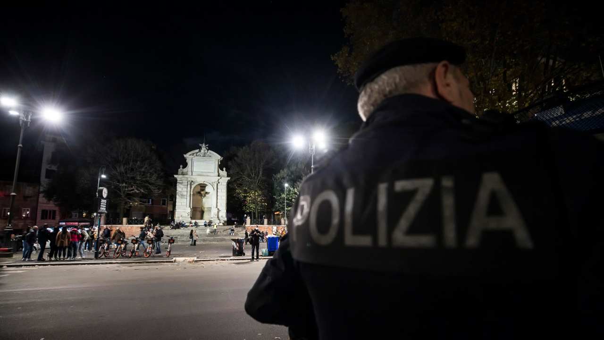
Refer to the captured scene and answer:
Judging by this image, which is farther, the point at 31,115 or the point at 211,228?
the point at 211,228

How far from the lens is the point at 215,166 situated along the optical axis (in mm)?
43656

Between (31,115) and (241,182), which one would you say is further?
(241,182)

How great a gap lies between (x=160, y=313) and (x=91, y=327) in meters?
1.10

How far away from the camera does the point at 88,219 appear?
127 feet

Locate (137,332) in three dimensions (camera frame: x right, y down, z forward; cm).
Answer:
(-267, 263, 471)

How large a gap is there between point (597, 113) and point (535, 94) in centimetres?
572

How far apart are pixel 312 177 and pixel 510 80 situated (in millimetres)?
10081

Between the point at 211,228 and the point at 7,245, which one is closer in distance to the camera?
the point at 7,245

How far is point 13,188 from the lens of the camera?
1509cm

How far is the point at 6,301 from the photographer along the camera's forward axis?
6.65 meters

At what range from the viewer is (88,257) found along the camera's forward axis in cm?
1703

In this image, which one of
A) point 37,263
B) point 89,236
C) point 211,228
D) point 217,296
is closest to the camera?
point 217,296

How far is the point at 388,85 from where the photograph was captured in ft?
4.59

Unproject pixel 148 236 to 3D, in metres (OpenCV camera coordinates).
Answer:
(-9.70, 4.22, 18.41)

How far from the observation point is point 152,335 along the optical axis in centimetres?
462

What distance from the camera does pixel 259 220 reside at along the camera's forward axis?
47.2 meters

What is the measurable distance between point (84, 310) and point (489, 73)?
1163 centimetres

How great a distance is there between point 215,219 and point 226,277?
32377mm

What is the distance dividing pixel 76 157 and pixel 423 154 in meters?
53.0

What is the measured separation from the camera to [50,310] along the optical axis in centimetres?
589

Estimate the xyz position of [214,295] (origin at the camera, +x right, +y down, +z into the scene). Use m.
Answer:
(-2.16, 3.11, 7.20)

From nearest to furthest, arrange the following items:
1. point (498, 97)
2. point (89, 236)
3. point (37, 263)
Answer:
point (498, 97) < point (37, 263) < point (89, 236)
